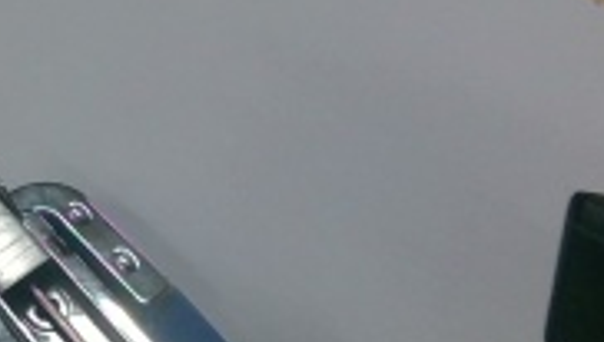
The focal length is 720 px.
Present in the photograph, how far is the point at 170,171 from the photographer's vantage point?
0.20m

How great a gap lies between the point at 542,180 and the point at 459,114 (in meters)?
0.03

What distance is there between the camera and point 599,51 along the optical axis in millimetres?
238

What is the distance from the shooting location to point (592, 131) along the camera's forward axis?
21.8 centimetres

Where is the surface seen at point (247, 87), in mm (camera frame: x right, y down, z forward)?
(-17, -25, 217)

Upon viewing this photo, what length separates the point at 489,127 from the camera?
21.5cm

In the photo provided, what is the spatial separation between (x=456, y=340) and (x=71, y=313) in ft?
0.29

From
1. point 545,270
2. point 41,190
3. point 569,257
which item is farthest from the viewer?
point 545,270

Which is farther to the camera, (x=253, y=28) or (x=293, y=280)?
(x=253, y=28)

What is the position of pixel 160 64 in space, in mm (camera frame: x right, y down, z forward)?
(-44, -33, 220)

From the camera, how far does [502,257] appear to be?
190mm

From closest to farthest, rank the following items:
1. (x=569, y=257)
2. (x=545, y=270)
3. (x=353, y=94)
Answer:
1. (x=569, y=257)
2. (x=545, y=270)
3. (x=353, y=94)

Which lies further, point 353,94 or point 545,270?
point 353,94

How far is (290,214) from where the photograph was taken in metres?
0.19

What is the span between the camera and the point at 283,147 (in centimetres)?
20.4

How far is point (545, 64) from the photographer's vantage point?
232 mm

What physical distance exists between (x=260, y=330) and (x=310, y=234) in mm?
30

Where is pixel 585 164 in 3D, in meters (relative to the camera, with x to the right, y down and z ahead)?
(0.074, -0.002, 0.210)

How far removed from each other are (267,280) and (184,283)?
0.02 metres

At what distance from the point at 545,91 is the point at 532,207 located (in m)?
0.04

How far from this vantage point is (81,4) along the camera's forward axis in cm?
23.4

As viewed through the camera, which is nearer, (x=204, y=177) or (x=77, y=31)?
(x=204, y=177)
